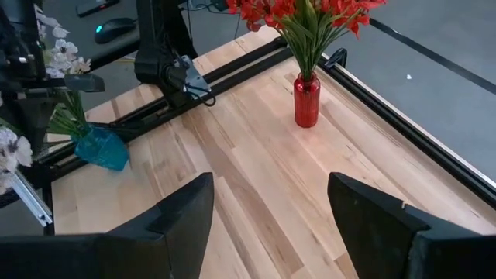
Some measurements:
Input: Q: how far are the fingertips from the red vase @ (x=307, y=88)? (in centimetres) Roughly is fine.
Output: It's 41 cm.
